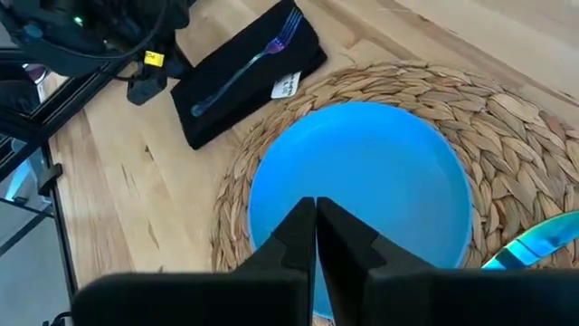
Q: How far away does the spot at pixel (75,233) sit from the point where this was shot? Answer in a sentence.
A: The camera depth at the spot at pixel (75,233) is 44.7 cm.
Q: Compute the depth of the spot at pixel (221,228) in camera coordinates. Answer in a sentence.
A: Measured from the camera, the spot at pixel (221,228) is 34.3 cm away.
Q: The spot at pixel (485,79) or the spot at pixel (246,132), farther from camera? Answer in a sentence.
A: Seen from the camera, of the spot at pixel (485,79) and the spot at pixel (246,132) the further one is the spot at pixel (246,132).
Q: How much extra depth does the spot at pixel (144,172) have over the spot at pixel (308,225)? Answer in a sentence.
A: Along the optical axis, the spot at pixel (144,172) lies beyond the spot at pixel (308,225) by 35.7 cm.
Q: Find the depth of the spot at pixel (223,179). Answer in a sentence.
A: Measured from the camera, the spot at pixel (223,179) is 36.6 cm away.
